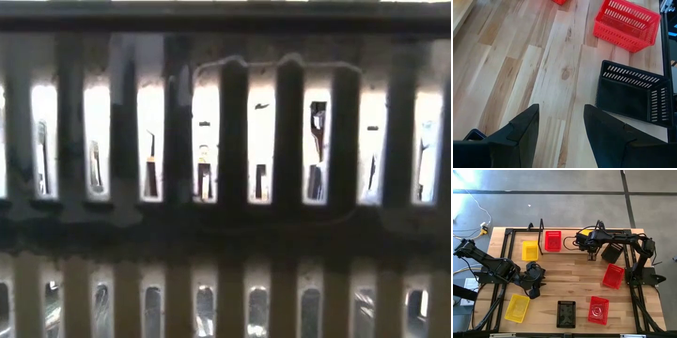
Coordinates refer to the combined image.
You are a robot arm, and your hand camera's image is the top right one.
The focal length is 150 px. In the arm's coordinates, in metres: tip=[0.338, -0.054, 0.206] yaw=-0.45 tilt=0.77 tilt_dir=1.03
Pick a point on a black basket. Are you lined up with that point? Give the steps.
Black basket: at (633, 95)
Where the gripper would land if lowered vertically: (547, 138)
Error right in the picture ≈ 0.210 m
Error up in the picture ≈ 0.098 m
Picture right, in the arm's axes = (cos(yaw), sin(yaw)) = (cos(-0.45), sin(-0.45)) = (0.900, -0.435)
Picture up, in the arm's axes = (-sin(yaw), cos(yaw)) = (0.435, 0.900)
Move = error right × picture right + error up × picture up = 0.210 × (0.900, -0.435) + 0.098 × (0.435, 0.900) = (0.232, -0.003) m
Goal = tip + move = (0.338, -0.054) + (0.232, -0.003) = (0.570, -0.057) m
Length of the move = √(0.232² + (-0.003)²) = 0.232 m
Lined up (within 0.02 m)? 0.232 ≥ 0.02, so no
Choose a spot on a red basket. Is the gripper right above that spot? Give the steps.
Red basket: at (628, 23)
Where the gripper would land if lowered vertically: (547, 138)
Error right in the picture ≈ 0.237 m
Error up in the picture ≈ 0.319 m
Picture right, in the arm's axes = (cos(yaw), sin(yaw)) = (cos(-0.45), sin(-0.45)) = (0.900, -0.435)
Picture up, in the arm's axes = (-sin(yaw), cos(yaw)) = (0.435, 0.900)
Move = error right × picture right + error up × picture up = 0.237 × (0.900, -0.435) + 0.319 × (0.435, 0.900) = (0.352, 0.184) m
Goal = tip + move = (0.338, -0.054) + (0.352, 0.184) = (0.690, 0.130) m
Length of the move = √(0.352² + 0.184²) = 0.397 m
Lined up (within 0.02 m)? 0.397 ≥ 0.02, so no
